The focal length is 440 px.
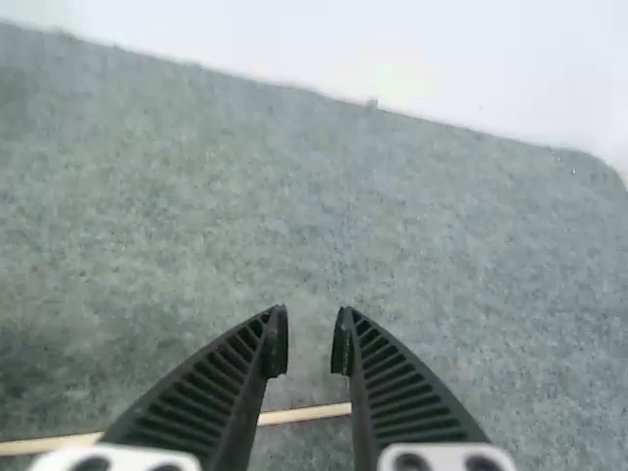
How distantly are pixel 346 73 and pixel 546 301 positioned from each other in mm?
270

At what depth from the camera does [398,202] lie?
35.2 centimetres

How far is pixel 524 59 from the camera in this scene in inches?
16.87

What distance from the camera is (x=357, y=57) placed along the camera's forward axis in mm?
424

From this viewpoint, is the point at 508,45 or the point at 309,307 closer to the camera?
the point at 309,307

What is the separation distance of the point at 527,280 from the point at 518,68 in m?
0.226

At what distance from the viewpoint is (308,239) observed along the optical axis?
1.006 feet

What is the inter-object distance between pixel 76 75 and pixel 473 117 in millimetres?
379

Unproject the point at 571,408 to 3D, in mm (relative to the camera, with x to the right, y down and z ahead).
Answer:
(157, 106, 268)

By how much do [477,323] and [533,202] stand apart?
0.507ft

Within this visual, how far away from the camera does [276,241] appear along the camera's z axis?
299mm

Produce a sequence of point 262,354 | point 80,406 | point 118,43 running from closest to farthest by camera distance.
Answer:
point 262,354 → point 80,406 → point 118,43

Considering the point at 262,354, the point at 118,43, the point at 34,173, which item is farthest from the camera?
the point at 118,43

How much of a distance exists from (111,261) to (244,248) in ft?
0.261

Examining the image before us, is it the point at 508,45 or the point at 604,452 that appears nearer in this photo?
the point at 604,452

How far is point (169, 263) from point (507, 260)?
9.61 inches

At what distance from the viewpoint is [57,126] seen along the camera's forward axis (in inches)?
12.85

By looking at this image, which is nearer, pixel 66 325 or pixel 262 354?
pixel 262 354

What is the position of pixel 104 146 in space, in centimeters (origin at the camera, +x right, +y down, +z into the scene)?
(-14.8, -6.2, 32.3)

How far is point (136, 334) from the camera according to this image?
0.791ft

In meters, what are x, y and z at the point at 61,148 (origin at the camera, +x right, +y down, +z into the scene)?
(-0.174, -0.059, 0.314)

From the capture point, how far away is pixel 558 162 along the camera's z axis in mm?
444

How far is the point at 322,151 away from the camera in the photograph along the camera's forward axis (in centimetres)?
37.1
